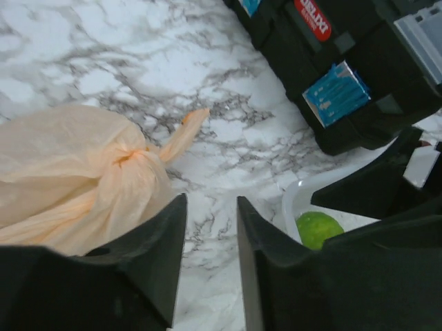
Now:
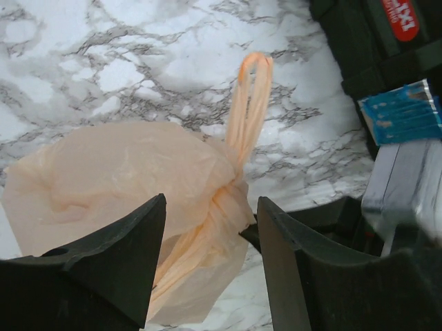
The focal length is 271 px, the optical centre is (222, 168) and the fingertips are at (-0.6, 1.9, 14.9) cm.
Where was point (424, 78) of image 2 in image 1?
[344, 60]
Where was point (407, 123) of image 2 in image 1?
[341, 97]
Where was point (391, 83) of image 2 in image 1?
[322, 70]
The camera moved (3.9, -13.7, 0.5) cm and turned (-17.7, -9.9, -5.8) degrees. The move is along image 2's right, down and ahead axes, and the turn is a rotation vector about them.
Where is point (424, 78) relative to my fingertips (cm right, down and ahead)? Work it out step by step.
Same point in image 1: (344, 60)
Lens distortion: small
With the camera's turn undone = (344, 60) rotated by (17.7, 9.9, 5.8) degrees = (460, -56)
Parallax in y = -56 - 78 = -134 px
Pixels from centre = -56 - 168 = -224 px
Depth = (focal length · move down - pixels from centre · move ahead) / parallax = (271 · (-13.7) - (-224) · 0.5) / (-134) = (-3712.7 - (-112)) / (-134) = -3600.7 / (-134) = 26.9 cm
Right of the camera ≈ 20.3 cm
Down from the camera ≈ -9.1 cm
From the fingertips = (right, down, depth) - fingertips = (20.3, -9.1, 26.9) - (-0.6, 1.9, 14.9) = (20.9, -11.0, 12.0) cm
Is that point where the fingertips would close? no
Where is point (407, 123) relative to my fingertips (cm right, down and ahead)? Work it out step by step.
Same point in image 1: (341, 97)
Lens distortion: small
With the camera's turn undone = (341, 97) rotated by (17.7, 9.9, 5.8) degrees = (440, 1)
Parallax in y = 1 - 123 = -122 px
Pixels from centre = 1 - 168 = -167 px
Depth = (focal length · move down - pixels from centre · move ahead) / parallax = (271 · (-13.7) - (-167) · 0.5) / (-122) = (-3712.7 - (-83.5)) / (-122) = -3629.2 / (-122) = 29.7 cm
Right of the camera ≈ 20.4 cm
Down from the camera ≈ -5.1 cm
From the fingertips = (right, down, depth) - fingertips = (20.4, -5.1, 29.7) - (-0.6, 1.9, 14.9) = (21.0, -7.0, 14.8) cm
Is that point where the fingertips would close? no
